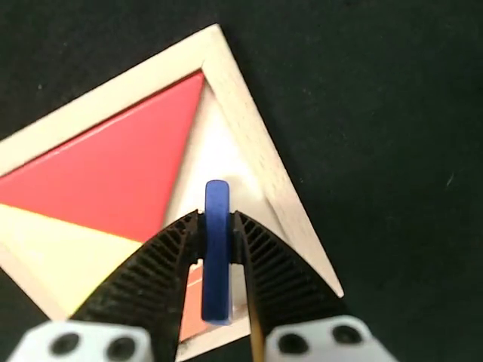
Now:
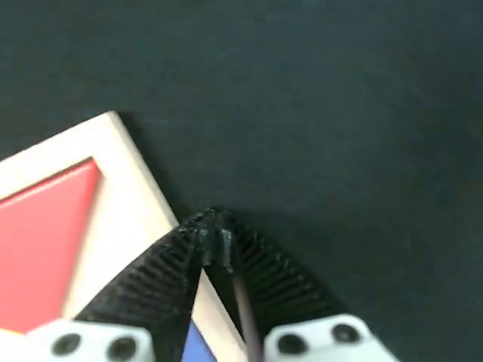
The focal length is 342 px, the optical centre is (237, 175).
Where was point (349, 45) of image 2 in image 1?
out of view
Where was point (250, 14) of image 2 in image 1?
out of view
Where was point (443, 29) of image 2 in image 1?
out of view
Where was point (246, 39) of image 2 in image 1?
out of view
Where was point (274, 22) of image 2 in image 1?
out of view
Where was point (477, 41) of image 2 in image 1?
out of view
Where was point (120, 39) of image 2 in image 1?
out of view
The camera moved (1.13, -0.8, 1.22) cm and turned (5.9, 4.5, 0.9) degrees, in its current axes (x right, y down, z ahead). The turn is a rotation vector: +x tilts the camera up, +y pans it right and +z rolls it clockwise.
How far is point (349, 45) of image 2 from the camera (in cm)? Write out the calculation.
Same point in image 1: out of view, so can't triangulate
Depth ≈ 11.5 cm
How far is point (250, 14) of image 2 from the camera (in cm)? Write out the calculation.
Same point in image 1: out of view, so can't triangulate
Depth ≈ 10.9 cm
